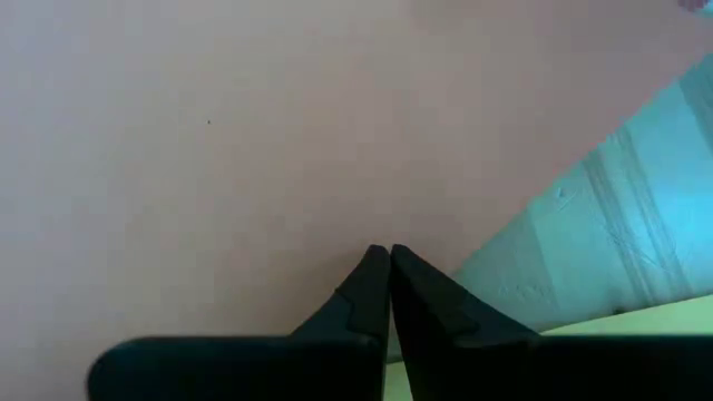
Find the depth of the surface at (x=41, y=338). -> Approximately 9.7 cm.
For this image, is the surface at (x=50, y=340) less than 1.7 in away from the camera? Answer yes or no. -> No
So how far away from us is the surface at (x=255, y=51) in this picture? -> Estimated at 12.5 cm.
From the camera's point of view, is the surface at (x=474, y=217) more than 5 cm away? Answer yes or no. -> Yes
